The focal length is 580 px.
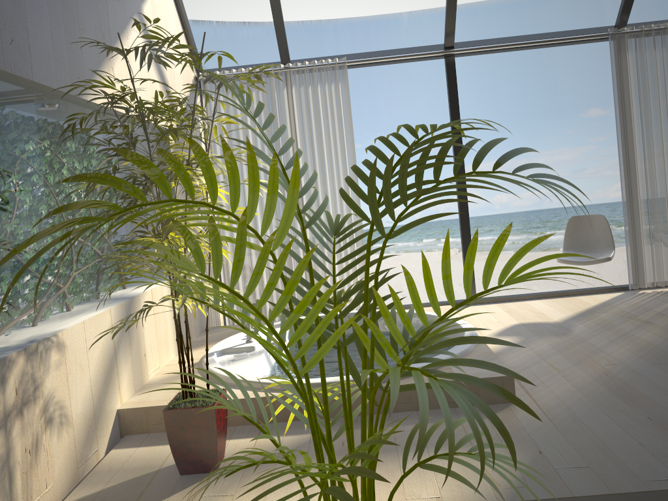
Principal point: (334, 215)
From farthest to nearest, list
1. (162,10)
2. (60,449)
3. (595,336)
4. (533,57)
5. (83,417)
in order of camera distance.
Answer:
(533,57)
(162,10)
(595,336)
(83,417)
(60,449)

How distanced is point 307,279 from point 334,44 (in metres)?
11.2

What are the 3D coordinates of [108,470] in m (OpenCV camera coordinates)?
(-0.91, 1.02, 2.32)

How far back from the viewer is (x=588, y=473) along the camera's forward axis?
1.93 meters

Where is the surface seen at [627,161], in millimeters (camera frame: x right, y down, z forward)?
(2316, -430, 4561)

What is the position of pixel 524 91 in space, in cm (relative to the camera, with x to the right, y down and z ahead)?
(477, -312, 1444)

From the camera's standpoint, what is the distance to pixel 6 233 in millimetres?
2031

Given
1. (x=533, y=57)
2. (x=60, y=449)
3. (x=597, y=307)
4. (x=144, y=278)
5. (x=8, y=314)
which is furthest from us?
(x=533, y=57)

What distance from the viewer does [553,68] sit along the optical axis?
14.2 meters

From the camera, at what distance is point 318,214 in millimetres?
1214

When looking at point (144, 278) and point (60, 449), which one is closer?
point (60, 449)

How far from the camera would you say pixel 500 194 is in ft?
48.3

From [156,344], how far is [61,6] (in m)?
1.79

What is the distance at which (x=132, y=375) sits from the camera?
2.87 metres

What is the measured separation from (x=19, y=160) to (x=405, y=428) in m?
1.87

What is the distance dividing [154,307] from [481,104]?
42.0 feet

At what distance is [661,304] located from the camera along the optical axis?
416 centimetres

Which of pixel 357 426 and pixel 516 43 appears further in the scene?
pixel 516 43

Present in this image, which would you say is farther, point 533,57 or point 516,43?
point 533,57

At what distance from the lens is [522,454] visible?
6.92 ft

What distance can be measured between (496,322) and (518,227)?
11.1 meters

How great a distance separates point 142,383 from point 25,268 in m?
2.44

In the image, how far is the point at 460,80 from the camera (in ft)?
48.3
